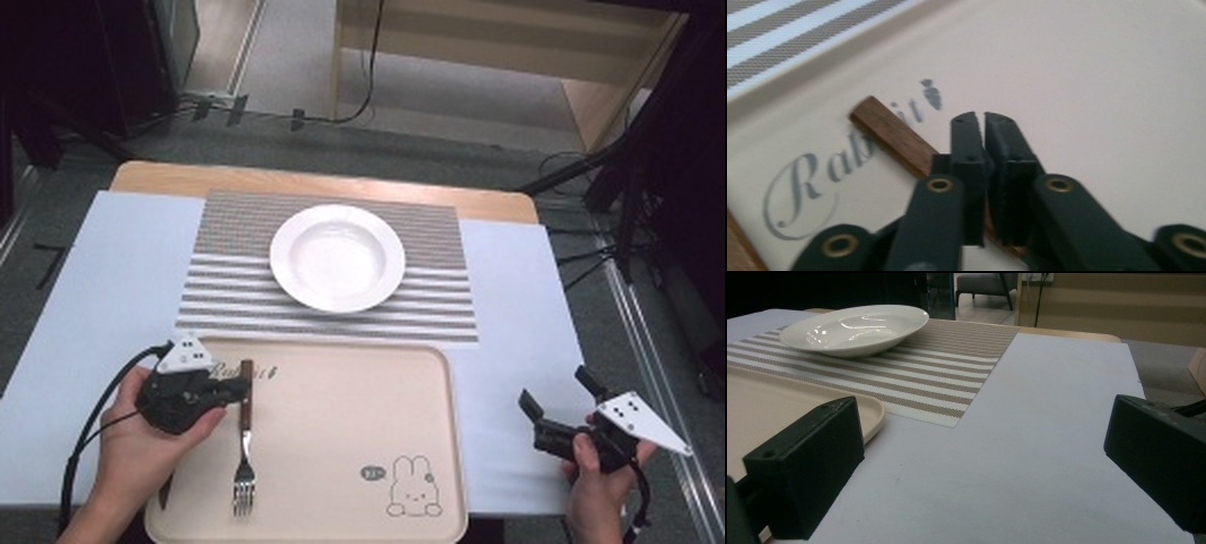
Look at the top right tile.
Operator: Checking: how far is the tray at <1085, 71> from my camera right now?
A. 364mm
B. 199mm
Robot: B. 199mm
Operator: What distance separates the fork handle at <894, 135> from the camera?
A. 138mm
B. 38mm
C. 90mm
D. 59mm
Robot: A. 138mm
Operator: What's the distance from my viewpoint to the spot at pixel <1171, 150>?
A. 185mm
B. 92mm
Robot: A. 185mm
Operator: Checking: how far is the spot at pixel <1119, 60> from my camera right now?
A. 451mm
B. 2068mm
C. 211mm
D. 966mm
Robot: C. 211mm
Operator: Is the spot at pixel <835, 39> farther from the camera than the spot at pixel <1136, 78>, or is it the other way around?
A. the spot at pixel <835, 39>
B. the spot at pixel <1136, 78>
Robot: B. the spot at pixel <1136, 78>
